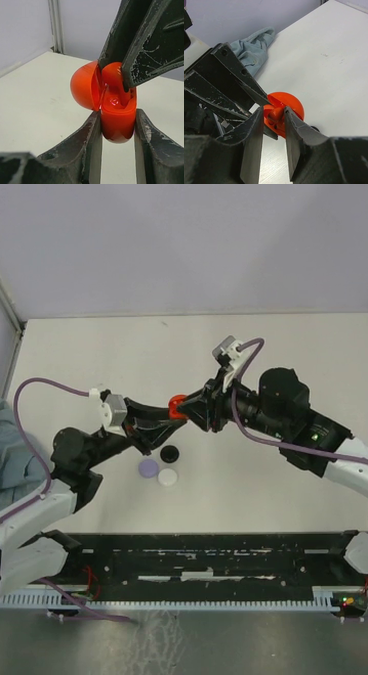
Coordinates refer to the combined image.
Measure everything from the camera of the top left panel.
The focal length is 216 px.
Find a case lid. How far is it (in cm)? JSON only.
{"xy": [84, 86], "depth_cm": 11.7}
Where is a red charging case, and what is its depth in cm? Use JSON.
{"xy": [118, 129], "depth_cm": 11.8}
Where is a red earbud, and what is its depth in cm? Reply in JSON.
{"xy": [119, 101], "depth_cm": 12.1}
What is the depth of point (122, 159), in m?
0.457
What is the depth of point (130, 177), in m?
0.422
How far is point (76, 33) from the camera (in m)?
0.897
